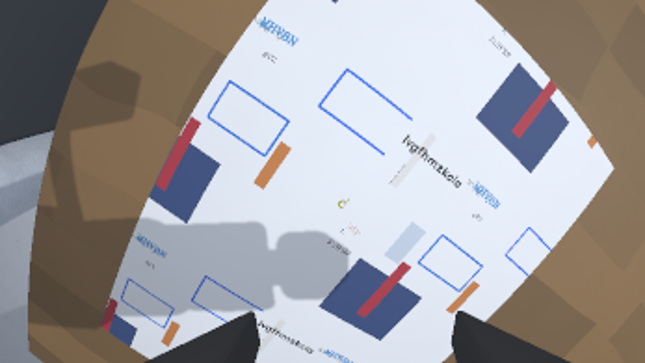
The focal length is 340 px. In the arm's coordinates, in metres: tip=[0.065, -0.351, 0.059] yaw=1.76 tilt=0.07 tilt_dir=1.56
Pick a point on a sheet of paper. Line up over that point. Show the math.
Sheet of paper: pixel (355, 179)
Where the gripper would land: (347, 259)
Offset right in the image ≈ 0.004 m
Offset up in the image ≈ 0.044 m
Image right, in the arm's axes = (cos(yaw), sin(yaw)) = (cos(1.76), sin(1.76)) = (-0.188, 0.982)
Image up, in the arm's axes = (-sin(yaw), cos(yaw)) = (-0.982, -0.188)
Move = offset right × image right + offset up × image up = 0.004 × (-0.188, 0.982) + 0.044 × (-0.982, -0.188) = (-0.044, -0.004) m
Target = tip + move = (0.065, -0.351) + (-0.044, -0.004) = (0.021, -0.355) m
Length of the move = √((-0.044)² + (-0.004)²) = 0.044 m
Lined up before moving (within 0.02 m)? 0.044 ≥ 0.02, so no
